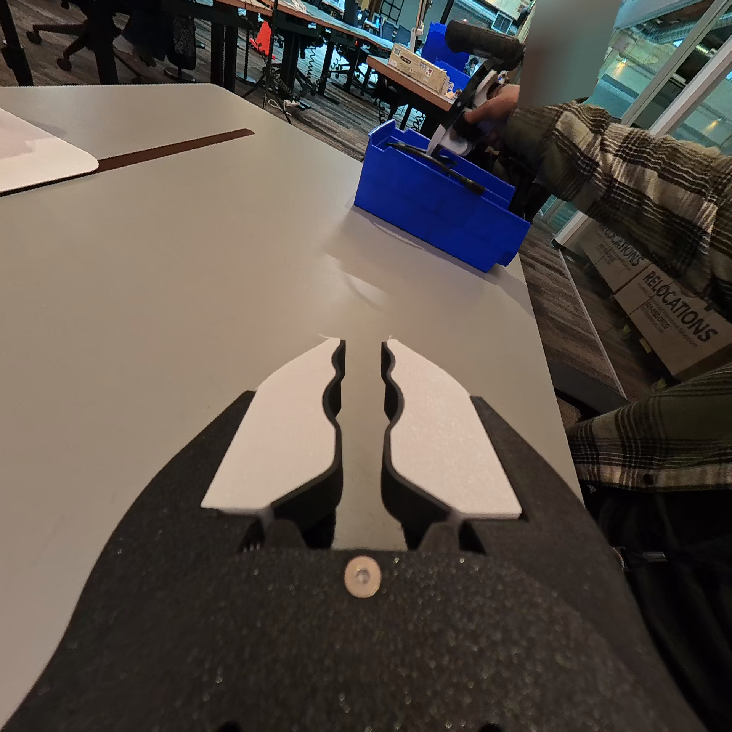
Find the depth of the spot at pixel (514, 362). A rough figure will do. Don't use digits. -> forty centimetres
How far does the camera sit from the white mat at (36, 158)? A rough figure will do. Don't use digits. -> thirty centimetres
How far away from the viewer does the plaid sleeve at (633, 178) sit? A rough figure will do. Don't use digits. -> forty-one centimetres
